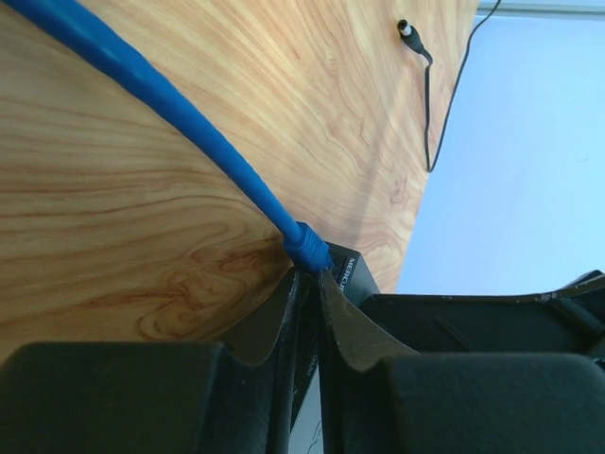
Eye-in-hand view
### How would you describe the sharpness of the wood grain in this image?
The wood grain is somewhat soft, though its pattern remains clearly discernible.

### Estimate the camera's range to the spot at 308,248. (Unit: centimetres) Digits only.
13.2

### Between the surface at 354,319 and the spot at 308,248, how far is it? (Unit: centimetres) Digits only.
4.2

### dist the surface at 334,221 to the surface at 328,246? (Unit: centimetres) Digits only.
4.1

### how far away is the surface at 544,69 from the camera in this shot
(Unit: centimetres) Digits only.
46.7

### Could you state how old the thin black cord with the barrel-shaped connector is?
The age of the cord cannot be determined from this photo.

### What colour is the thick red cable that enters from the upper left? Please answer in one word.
Blue

